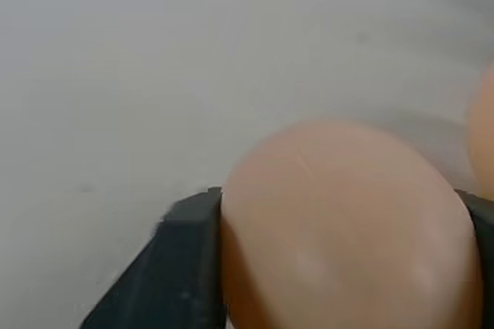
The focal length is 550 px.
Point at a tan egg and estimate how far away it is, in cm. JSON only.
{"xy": [350, 268], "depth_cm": 7.2}
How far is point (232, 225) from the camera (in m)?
0.083
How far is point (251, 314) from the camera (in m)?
0.079
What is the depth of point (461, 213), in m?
0.083
